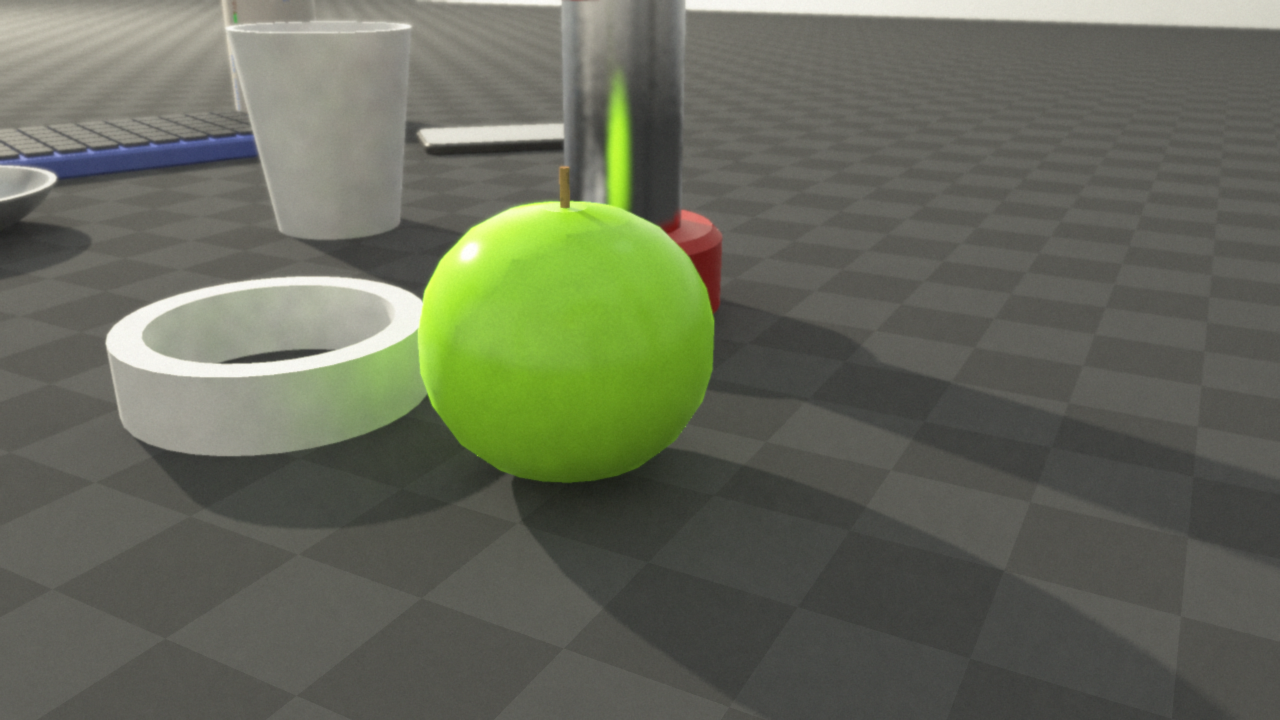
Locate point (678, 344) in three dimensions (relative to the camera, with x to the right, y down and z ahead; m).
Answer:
(0.009, -0.004, 0.251)

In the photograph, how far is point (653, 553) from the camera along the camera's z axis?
247 mm

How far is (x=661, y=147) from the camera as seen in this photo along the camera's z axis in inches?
14.81

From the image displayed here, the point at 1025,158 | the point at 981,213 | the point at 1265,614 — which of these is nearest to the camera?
the point at 1265,614

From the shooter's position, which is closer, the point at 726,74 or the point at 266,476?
the point at 266,476

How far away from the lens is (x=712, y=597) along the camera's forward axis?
23.0cm

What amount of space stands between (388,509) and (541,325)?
0.067 metres

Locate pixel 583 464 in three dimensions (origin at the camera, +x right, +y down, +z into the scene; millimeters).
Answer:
(-14, 26, 255)

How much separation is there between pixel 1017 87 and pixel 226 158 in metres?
0.835

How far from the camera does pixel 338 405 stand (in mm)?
299

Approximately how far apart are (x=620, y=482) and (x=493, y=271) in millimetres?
70

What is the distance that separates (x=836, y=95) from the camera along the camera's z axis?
3.488 ft

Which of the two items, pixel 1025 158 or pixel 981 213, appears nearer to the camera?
pixel 981 213

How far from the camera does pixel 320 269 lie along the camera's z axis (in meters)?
0.466

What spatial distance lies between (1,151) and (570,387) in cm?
56.5

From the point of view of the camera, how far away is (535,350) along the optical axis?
9.43 inches

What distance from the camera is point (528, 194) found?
2.017ft
